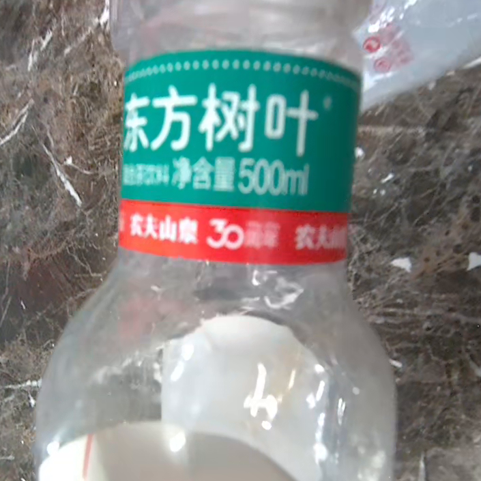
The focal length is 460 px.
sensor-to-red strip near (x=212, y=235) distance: 67 mm
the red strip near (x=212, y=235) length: 36 mm
